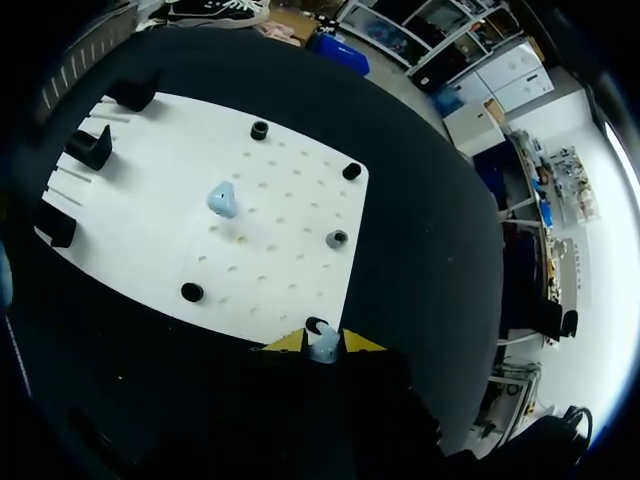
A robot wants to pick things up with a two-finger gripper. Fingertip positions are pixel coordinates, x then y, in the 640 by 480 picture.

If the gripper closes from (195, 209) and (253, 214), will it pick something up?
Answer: Yes

